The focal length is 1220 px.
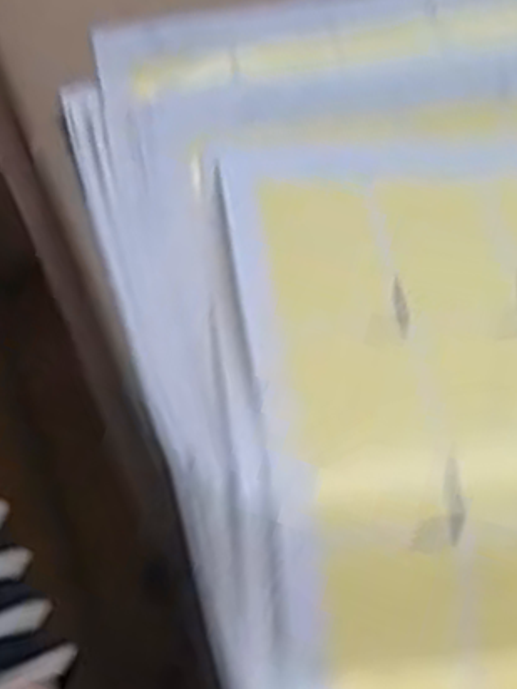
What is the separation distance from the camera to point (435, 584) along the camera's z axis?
418 millimetres

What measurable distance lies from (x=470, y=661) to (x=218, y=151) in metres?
0.226

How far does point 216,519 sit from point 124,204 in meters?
0.149

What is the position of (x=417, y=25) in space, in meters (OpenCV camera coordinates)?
(0.072, -0.144, 0.549)

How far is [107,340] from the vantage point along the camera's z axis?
0.498m

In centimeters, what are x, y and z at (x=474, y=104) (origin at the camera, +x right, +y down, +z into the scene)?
(9.5, -10.7, 54.4)

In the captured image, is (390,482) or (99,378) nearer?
(390,482)

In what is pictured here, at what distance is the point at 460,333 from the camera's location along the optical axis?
0.466 metres

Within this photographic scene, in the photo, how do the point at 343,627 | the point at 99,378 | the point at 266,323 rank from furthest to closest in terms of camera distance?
the point at 99,378 → the point at 266,323 → the point at 343,627

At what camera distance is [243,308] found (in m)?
0.468

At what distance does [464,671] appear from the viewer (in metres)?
0.407

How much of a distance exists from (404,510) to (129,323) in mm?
131

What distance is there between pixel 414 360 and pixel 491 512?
2.49 inches

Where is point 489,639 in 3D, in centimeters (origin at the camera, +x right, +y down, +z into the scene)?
(7.3, 9.4, 41.1)

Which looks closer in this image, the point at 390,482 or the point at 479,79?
the point at 390,482

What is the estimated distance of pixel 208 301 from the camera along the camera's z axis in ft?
1.583

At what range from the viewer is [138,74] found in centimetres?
52.0

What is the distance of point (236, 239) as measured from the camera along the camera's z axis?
1.622 feet

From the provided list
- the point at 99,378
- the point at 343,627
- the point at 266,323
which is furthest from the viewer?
the point at 99,378

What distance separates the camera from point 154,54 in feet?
1.718

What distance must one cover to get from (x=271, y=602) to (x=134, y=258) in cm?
15.6

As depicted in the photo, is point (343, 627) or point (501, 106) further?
point (501, 106)

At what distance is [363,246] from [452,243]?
3.5cm
